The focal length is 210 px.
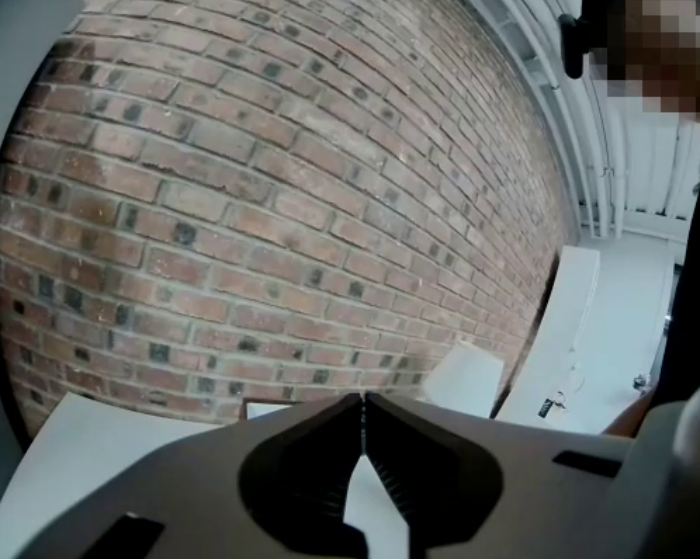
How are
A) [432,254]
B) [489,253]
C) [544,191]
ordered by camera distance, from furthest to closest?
[544,191] > [489,253] > [432,254]

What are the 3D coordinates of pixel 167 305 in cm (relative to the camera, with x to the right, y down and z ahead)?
(-34.0, 4.6, 32.7)

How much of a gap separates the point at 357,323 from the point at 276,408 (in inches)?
11.32

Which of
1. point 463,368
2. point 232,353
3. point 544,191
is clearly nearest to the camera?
point 232,353

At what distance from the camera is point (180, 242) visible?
321mm

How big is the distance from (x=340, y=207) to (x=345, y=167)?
0.086 metres

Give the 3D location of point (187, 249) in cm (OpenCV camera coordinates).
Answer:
(-29.0, -5.6, 32.9)

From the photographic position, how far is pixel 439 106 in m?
0.492

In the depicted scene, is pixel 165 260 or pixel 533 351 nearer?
pixel 165 260

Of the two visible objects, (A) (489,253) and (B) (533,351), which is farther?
(B) (533,351)

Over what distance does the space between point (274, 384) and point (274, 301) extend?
0.675 ft

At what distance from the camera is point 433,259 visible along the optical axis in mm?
595

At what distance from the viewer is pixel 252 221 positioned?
0.370 m

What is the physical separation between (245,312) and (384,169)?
44.0cm

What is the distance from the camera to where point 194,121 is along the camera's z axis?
281 millimetres

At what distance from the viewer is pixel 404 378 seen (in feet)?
2.153

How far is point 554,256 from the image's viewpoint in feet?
3.945

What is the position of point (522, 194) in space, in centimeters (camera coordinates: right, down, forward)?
(80.4, -41.0, 79.0)

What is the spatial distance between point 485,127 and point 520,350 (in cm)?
142.7

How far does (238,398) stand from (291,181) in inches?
19.04

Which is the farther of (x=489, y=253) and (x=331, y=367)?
(x=489, y=253)

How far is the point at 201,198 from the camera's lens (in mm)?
322

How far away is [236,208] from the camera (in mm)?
353
